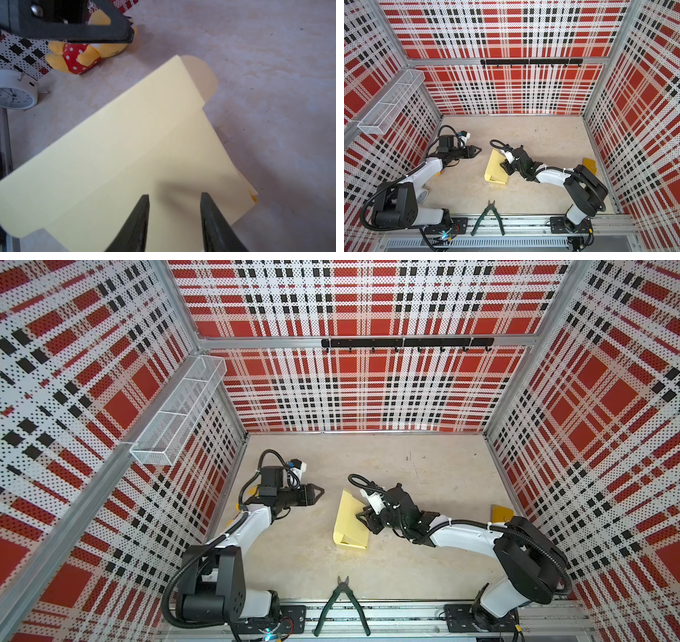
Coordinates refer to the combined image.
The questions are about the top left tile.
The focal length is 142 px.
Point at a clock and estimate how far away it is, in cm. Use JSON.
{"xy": [11, 90], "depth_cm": 31.9}
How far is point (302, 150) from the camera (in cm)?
17.5
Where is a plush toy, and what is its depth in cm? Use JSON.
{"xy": [75, 55], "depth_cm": 31.9}
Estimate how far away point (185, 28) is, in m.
0.34
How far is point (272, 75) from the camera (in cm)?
23.0
